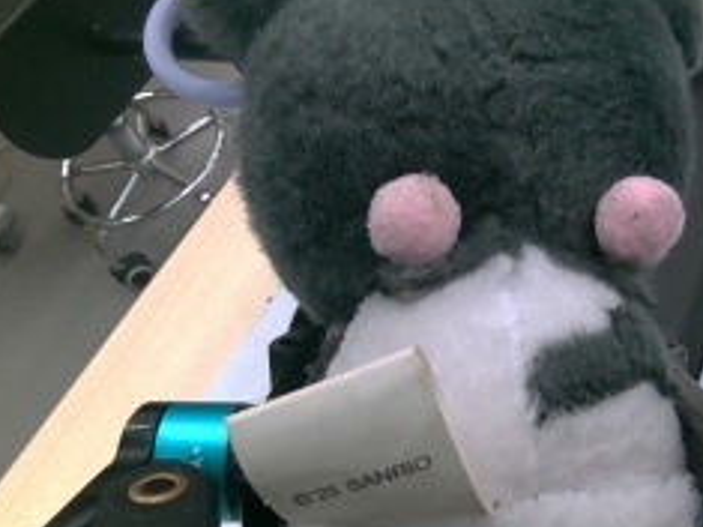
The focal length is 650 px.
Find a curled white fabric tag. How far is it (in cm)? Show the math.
Position in the image: (348, 450)
Edges: (328, 382), (382, 525)
Size in pixels = √((382 − 328)² + (525 − 382)²) = 153 px
Real size ≈ 1.4 cm
Depth = focal length × real size ÷ size in pixels = 650 × 1.4 ÷ 153 = 5.9 cm
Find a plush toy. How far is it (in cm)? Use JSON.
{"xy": [465, 142], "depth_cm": 6.4}
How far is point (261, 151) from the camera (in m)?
0.071
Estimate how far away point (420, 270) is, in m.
0.065
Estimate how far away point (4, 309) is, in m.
1.217
